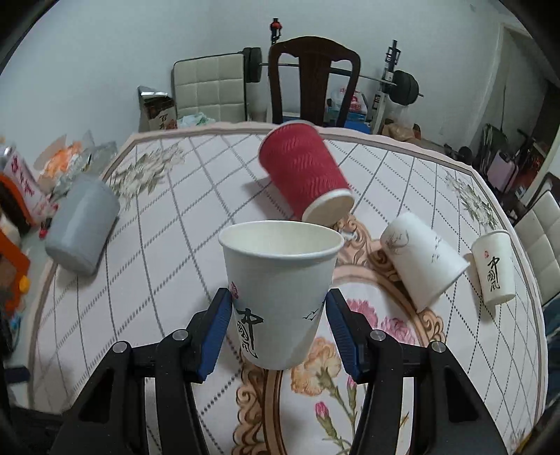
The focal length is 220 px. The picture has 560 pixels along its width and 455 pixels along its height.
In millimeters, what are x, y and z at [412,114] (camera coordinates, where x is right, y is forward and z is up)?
(1486, 1751, 1363)

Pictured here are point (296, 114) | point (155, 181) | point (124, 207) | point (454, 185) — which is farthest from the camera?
point (296, 114)

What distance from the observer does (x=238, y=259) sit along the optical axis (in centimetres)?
9.4

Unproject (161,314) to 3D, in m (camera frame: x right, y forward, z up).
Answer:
(-0.112, 0.176, -0.074)

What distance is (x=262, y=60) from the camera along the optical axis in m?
1.36

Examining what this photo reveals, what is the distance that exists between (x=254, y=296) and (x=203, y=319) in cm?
2.6

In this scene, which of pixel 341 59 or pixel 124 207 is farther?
pixel 341 59

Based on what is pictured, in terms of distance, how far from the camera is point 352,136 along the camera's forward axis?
0.38 m

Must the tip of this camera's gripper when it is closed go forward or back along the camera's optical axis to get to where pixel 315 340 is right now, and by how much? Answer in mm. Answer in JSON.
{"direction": "forward", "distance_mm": 42}

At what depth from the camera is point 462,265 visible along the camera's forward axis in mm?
136

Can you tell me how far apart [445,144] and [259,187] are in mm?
2948

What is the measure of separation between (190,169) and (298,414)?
34.0 cm

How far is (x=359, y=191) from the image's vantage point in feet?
0.94

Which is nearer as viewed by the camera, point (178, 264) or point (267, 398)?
point (267, 398)

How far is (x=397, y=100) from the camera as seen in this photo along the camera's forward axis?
53.59 inches

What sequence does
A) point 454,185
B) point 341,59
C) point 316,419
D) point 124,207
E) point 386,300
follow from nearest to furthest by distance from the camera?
point 316,419 → point 386,300 → point 124,207 → point 454,185 → point 341,59

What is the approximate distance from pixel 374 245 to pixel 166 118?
0.88m

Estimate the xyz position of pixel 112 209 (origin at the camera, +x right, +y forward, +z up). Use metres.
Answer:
(-0.209, 0.211, 0.036)

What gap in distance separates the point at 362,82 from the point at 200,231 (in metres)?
2.19

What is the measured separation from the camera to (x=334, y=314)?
0.321ft

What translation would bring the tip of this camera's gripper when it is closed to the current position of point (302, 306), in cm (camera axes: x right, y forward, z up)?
(1.1, -3.1, 0.4)

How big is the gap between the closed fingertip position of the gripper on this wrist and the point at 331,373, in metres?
0.09

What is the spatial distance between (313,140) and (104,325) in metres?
0.31

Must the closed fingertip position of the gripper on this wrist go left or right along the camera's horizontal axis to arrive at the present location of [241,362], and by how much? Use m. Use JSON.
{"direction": "left", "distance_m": 0.032}

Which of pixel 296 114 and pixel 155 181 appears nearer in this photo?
pixel 155 181

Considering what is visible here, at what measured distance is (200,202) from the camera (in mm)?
262

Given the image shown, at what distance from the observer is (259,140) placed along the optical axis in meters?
0.36
